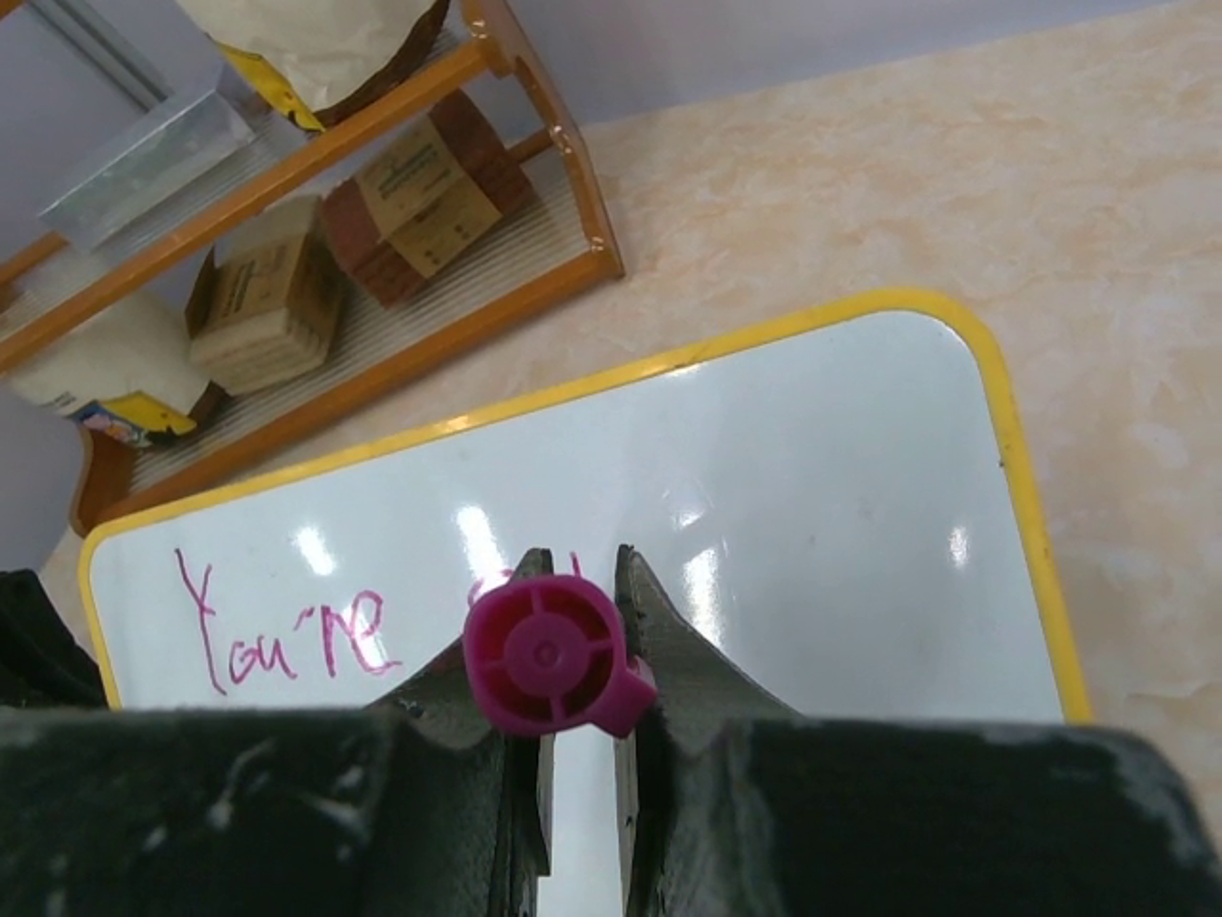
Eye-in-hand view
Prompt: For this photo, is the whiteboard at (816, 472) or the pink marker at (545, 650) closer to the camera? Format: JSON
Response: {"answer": "pink marker"}

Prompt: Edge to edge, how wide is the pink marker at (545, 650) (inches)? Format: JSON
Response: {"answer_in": 0.6}

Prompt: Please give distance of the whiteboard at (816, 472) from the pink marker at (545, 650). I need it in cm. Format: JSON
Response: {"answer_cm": 13.1}

